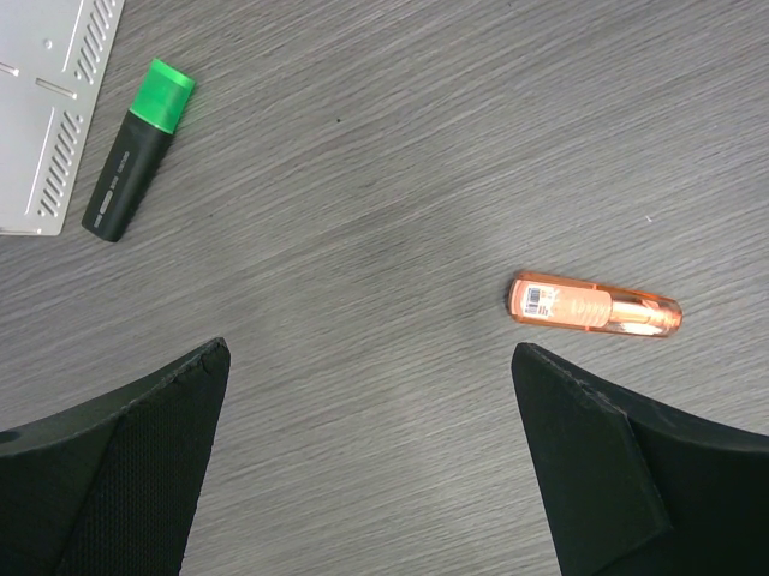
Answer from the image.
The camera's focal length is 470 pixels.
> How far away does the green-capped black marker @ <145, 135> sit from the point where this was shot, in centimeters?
25.7 cm
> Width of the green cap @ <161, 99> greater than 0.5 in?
Yes
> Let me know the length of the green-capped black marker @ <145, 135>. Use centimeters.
10.3 cm
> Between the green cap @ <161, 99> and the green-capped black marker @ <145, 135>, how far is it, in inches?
0.8 in
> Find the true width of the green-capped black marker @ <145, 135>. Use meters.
0.026 m
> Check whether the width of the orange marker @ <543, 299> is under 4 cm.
Yes
